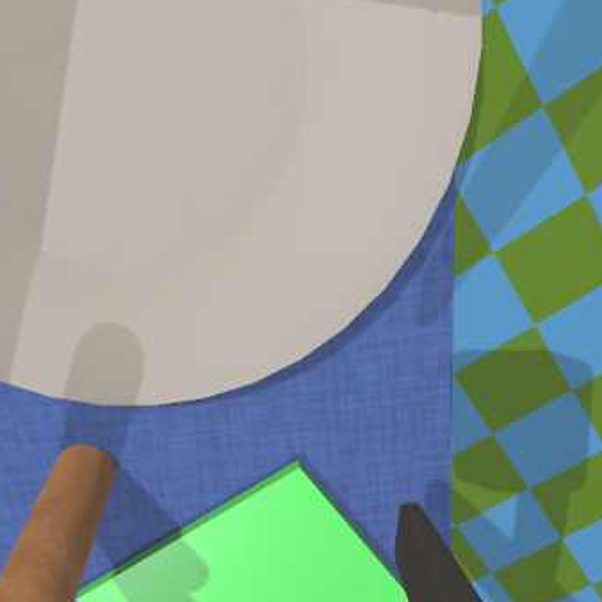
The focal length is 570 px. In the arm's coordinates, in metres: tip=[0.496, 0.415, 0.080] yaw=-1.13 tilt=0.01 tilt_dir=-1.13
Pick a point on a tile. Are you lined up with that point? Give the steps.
Tile: pixel (260, 592)
Going straight down, the gripper lands at: (183, 417)
Offset right in the picture ≈ 0.026 m
Offset up in the picture ≈ -0.070 m
Picture right, in the arm's axes = (cos(yaw), sin(yaw)) = (cos(-1.13), sin(-1.13)) = (0.427, -0.904)
Picture up, in the arm's axes = (-sin(yaw), cos(yaw)) = (0.904, 0.427)
Move = offset right × picture right + offset up × picture up = 0.026 × (0.427, -0.904) + (-0.070) × (0.904, 0.427) = (-0.052, -0.053) m
New position = tip + move = (0.496, 0.415) + (-0.052, -0.053) = (0.444, 0.362) m
Distance to move = √((-0.052)² + (-0.053)²) = 0.074 m
Lined up (within 0.02 m)? 0.074 ≥ 0.02, so no
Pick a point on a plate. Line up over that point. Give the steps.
Plate: pixel (123, 171)
Going straight down, the gripper lands at: (183, 417)
Offset right in the picture ≈ -0.012 m
Offset up in the picture ≈ 0.076 m
Picture right, in the arm's axes = (cos(yaw), sin(yaw)) = (cos(-1.13), sin(-1.13)) = (0.427, -0.904)
Picture up, in the arm's axes = (-sin(yaw), cos(yaw)) = (0.904, 0.427)
Move = offset right × picture right + offset up × picture up = -0.012 × (0.427, -0.904) + 0.076 × (0.904, 0.427) = (0.064, 0.043) m
New position = tip + move = (0.496, 0.415) + (0.064, 0.043) = (0.560, 0.458) m
Distance to move = √(0.064² + 0.043²) = 0.077 m
Lined up to begin with (within 0.02 m)? 0.077 ≥ 0.02, so no
